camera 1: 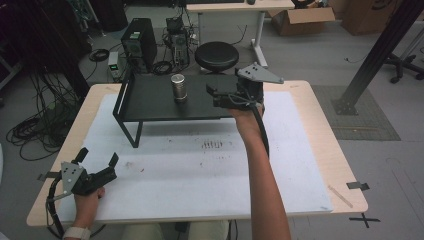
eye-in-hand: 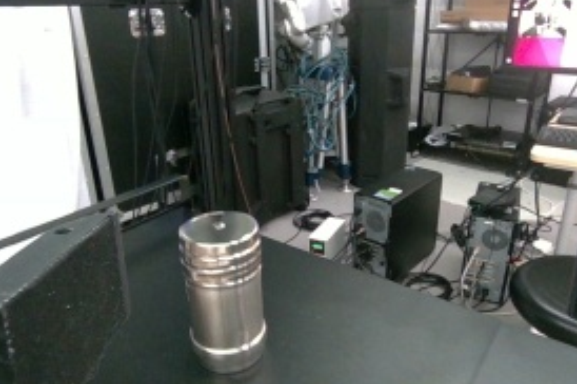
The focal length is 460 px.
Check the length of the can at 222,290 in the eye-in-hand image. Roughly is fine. 87 mm
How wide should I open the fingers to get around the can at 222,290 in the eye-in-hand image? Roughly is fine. 38 mm
